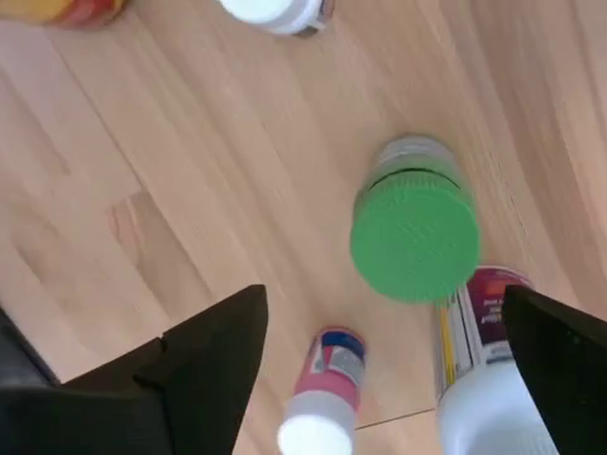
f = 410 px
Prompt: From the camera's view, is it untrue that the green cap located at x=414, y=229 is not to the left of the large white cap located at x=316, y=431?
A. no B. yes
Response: A

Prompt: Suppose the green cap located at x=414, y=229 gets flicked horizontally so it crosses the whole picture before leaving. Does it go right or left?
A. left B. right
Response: A

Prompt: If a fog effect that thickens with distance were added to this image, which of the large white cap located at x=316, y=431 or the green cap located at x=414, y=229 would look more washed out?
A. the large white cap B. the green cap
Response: A

